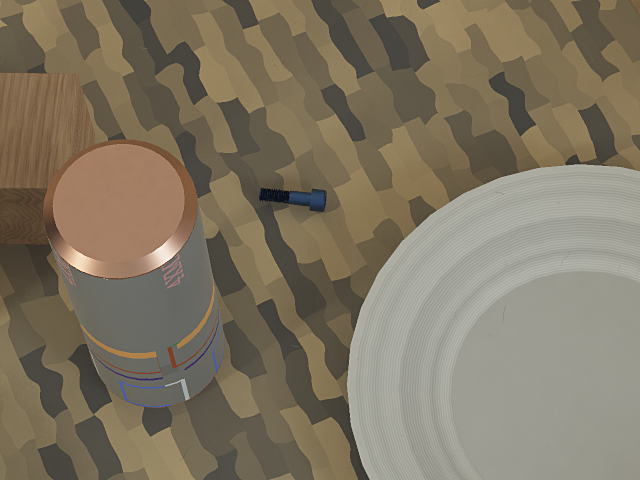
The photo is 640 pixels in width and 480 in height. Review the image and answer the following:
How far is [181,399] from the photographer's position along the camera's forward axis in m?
0.75

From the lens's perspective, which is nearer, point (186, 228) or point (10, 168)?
point (186, 228)

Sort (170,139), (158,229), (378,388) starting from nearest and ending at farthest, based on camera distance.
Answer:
(158,229) → (378,388) → (170,139)

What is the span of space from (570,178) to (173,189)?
19.8 centimetres

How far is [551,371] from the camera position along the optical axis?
75.5 centimetres

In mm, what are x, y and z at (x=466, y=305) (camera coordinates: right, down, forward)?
(59, 26, 765)

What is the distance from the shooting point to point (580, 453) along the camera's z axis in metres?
0.74

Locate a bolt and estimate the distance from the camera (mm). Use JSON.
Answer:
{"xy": [296, 198], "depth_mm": 787}

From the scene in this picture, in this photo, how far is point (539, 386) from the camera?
2.469 ft

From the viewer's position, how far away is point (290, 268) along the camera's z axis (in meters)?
0.78

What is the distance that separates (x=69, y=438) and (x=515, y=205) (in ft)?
0.66

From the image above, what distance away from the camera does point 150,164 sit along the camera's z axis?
0.65 meters

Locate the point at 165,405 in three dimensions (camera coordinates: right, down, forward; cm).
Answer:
(-6.1, 6.5, 75.1)

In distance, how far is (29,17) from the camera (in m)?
0.84

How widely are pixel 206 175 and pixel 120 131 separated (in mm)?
43

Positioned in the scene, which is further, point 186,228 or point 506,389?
point 506,389

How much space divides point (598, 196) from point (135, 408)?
0.21 metres

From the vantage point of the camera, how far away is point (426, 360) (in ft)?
2.47
